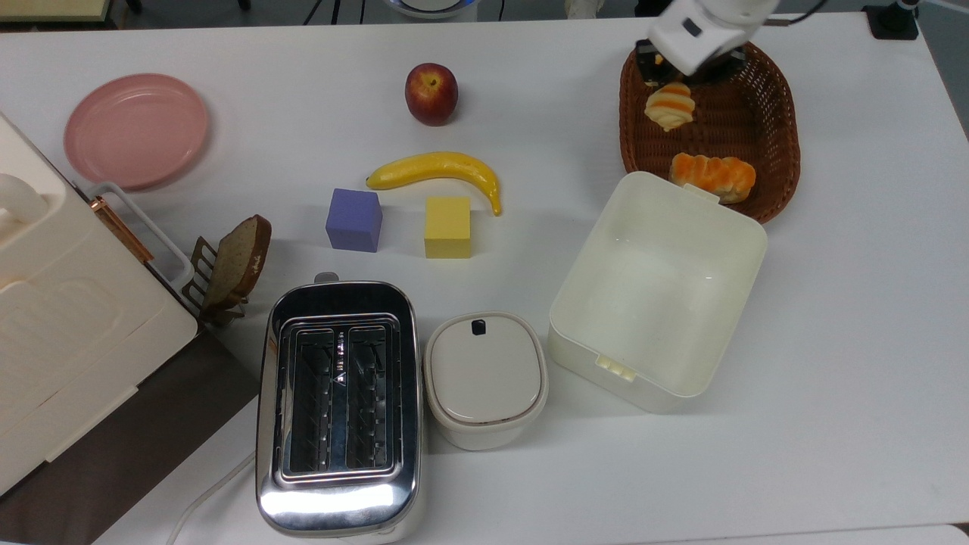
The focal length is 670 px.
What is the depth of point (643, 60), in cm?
80.7
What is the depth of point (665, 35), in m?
0.688
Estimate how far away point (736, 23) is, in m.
0.670
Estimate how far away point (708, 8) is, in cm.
67.1
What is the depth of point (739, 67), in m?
0.809
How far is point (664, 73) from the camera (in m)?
0.834
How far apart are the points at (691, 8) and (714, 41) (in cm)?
4.0
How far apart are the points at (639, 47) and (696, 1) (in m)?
0.132
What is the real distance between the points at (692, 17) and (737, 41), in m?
0.056
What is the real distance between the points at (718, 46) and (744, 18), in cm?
3.5
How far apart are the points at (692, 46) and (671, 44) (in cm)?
2.1
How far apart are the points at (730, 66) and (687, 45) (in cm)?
16.3
